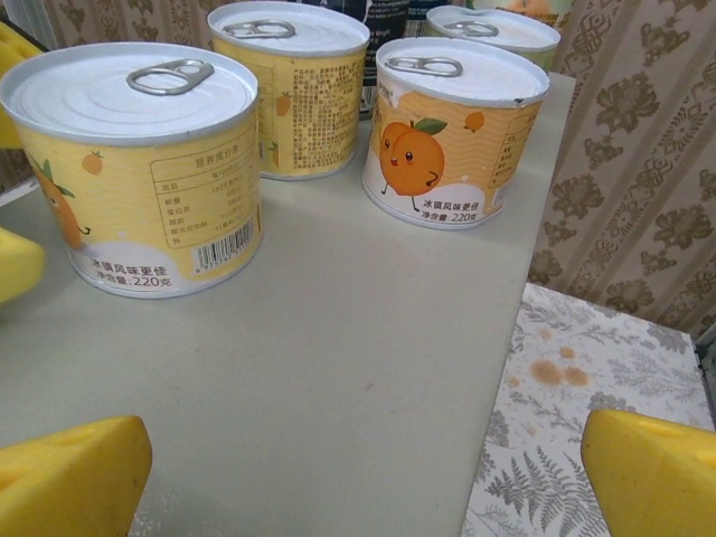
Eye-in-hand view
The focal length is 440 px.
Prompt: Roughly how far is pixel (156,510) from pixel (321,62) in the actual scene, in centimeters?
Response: Roughly 16.9 centimeters.

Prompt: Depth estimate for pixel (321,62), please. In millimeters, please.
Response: The depth is 184 millimeters.

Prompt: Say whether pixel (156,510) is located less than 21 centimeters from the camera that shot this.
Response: yes

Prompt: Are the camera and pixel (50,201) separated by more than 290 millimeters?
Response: no

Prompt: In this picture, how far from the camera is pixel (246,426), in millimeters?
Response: Somewhere near 124 millimeters.

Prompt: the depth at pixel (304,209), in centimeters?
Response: I'd say 20.2 centimeters.

